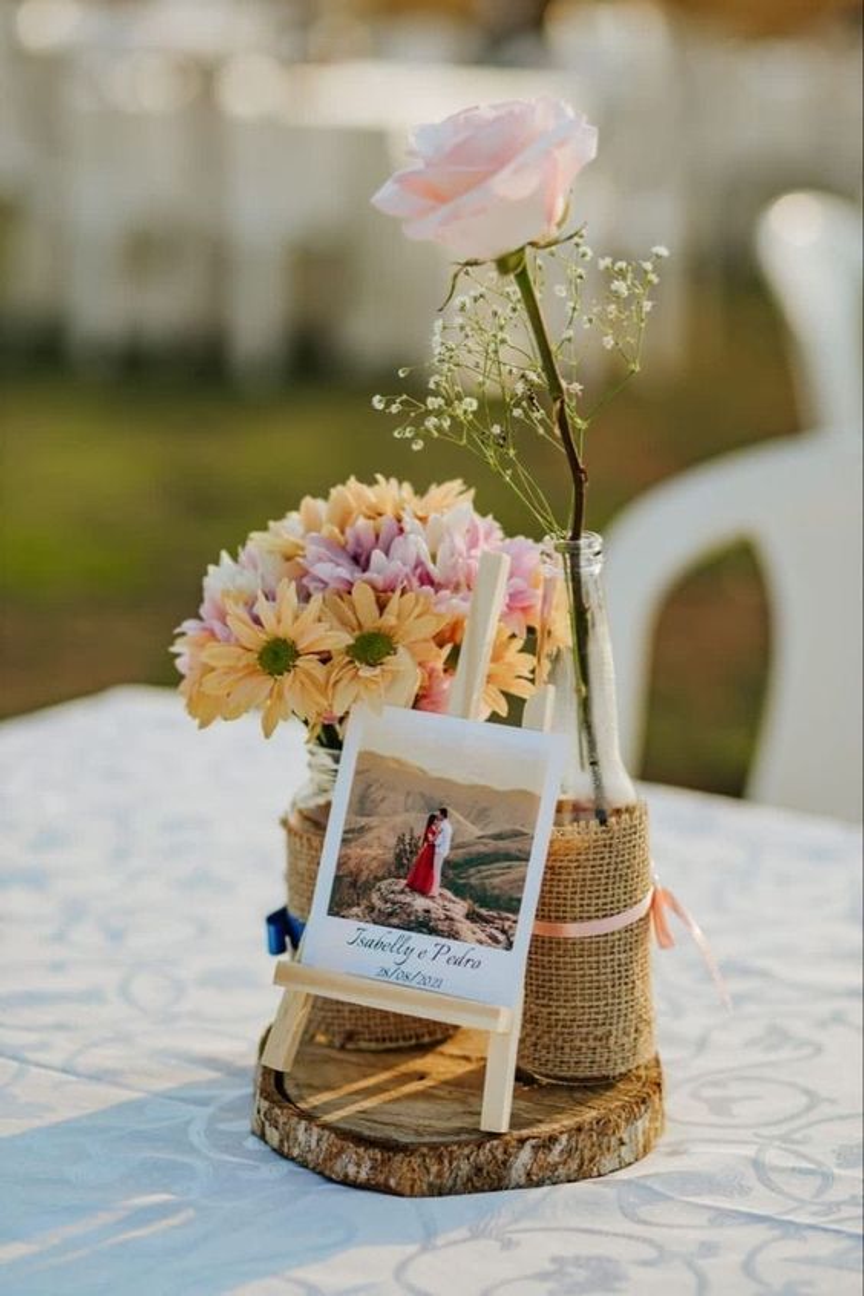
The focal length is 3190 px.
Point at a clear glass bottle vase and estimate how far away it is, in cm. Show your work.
Location: (581, 679)
Opposite edges: (569, 541), (599, 820)
Span in pixels = sqrt((599 - 569)^2 + (820 - 541)^2) = 281 px
Physical span ≈ 11.1 cm
Depth = focal length * physical span / span in pixels = 3190 * 11.1 / 281 = 126.0 cm
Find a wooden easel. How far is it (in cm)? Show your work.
Location: (405, 994)
Opposite edges: (405, 1008), (506, 558)
Span in pixels = sqrt((506 - 405)^2 + (1008 - 558)^2) = 461 px
Physical span ≈ 18.2 cm
Depth = focal length * physical span / span in pixels = 3190 * 18.2 / 461 = 125.9 cm
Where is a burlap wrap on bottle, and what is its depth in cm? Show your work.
Location: (590, 968)
Opposite edges: (578, 1079), (615, 812)
Span in pixels = sqrt((615 - 578)^2 + (1079 - 812)^2) = 270 px
Physical span ≈ 10.9 cm
Depth = focal length * physical span / span in pixels = 3190 * 10.9 / 270 = 128.8 cm
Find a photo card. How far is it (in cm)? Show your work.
Location: (435, 854)
Opposite edges: (408, 985), (466, 722)
Span in pixels = sqrt((466 - 408)^2 + (985 - 722)^2) = 269 px
Physical span ≈ 10.7 cm
Depth = focal length * physical span / span in pixels = 3190 * 10.7 / 269 = 126.9 cm
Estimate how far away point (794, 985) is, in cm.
151.6
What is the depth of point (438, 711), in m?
1.303
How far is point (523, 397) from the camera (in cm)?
123.1
